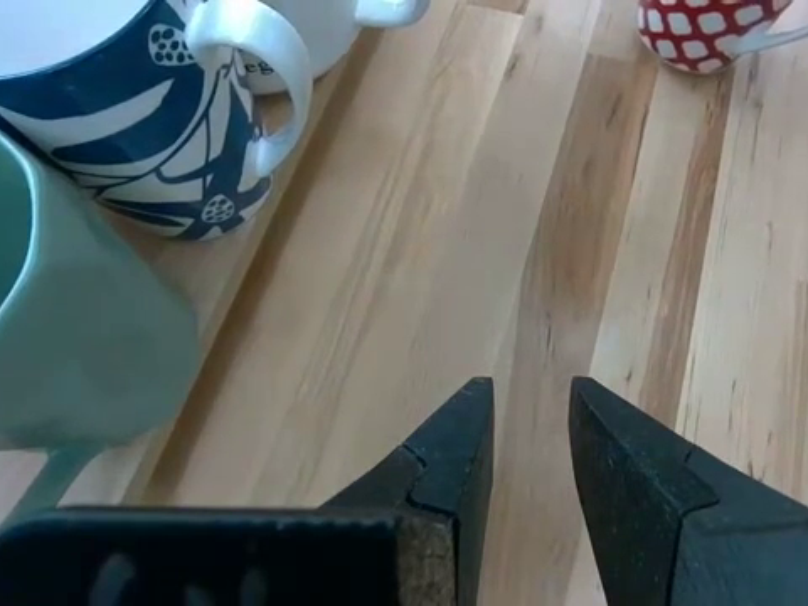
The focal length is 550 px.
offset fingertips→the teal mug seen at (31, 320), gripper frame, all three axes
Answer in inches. Left by 4.7 inches, then up by 0.3 inches, then forward by 1.0 inches
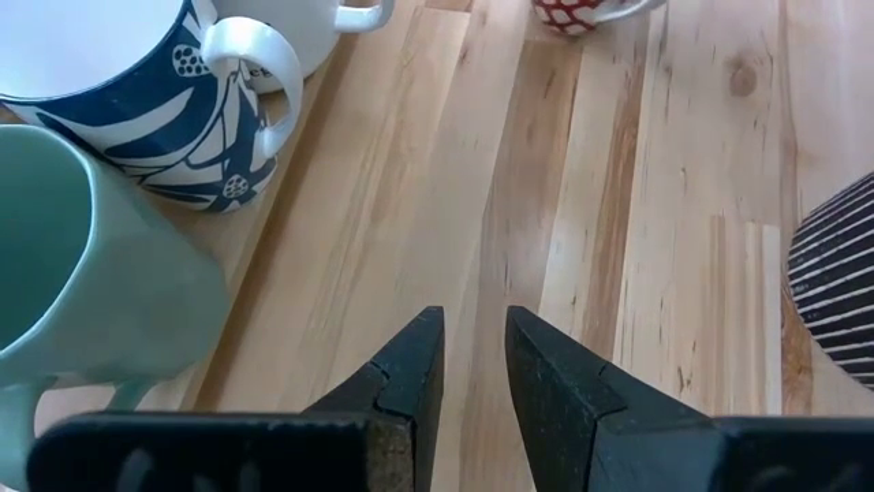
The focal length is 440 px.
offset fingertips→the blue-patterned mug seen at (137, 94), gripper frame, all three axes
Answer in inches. Left by 4.5 inches, then up by 2.1 inches, then forward by 2.5 inches
